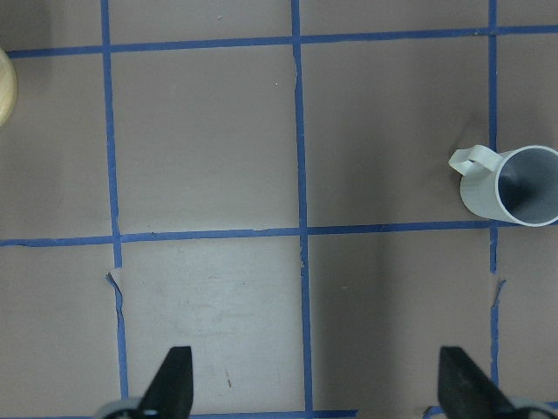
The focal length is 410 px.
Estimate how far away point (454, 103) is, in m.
0.500
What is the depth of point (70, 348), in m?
0.534
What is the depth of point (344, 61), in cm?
49.7
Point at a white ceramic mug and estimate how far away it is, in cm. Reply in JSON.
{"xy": [510, 187], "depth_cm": 50.8}
